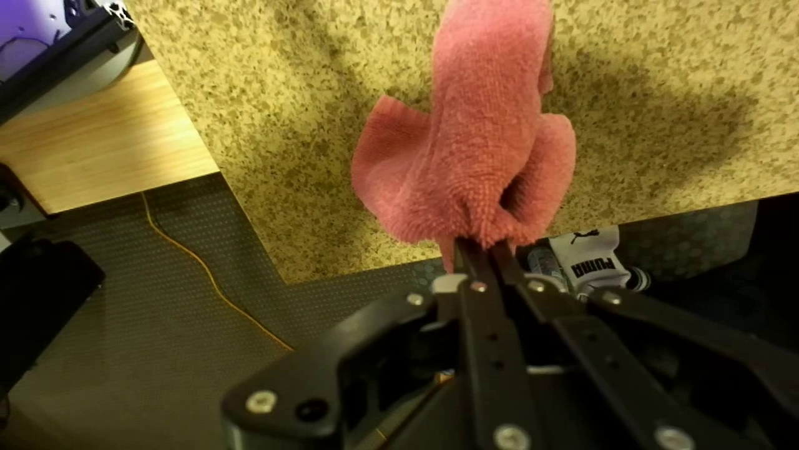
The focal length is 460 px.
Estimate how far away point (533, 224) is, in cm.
16.2
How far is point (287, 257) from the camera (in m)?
0.418
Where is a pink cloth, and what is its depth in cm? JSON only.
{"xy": [462, 169], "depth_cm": 15.1}
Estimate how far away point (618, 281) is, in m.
0.574
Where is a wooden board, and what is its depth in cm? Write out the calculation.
Position in the image: (98, 149)
Edge pixels: (80, 99), (122, 195)
Apparent span = √((122 − 80)² + (195 − 99)²) = 105 px
Real span ≈ 11.7 cm
Distance = focal length × real span / apparent span = 460 × 11.7 / 105 = 51.3 cm
